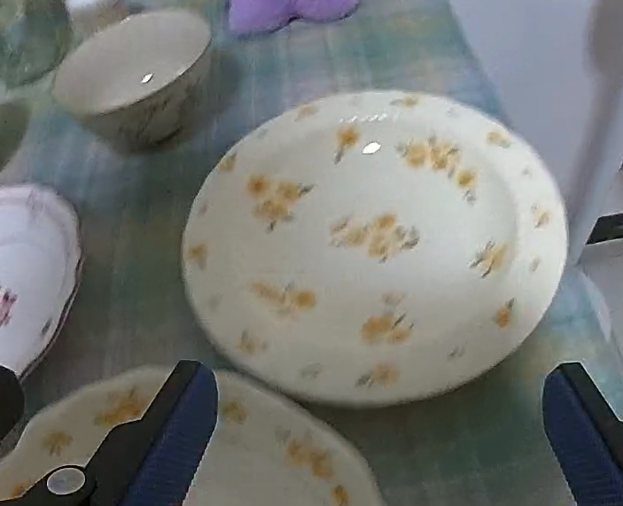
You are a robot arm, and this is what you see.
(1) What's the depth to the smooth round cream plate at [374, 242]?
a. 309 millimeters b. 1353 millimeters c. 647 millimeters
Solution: a.
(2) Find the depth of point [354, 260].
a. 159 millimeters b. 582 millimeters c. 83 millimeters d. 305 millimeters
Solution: d.
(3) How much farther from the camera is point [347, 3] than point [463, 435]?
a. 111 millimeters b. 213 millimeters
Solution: b.
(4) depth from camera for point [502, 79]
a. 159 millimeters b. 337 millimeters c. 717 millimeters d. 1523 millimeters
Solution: c.
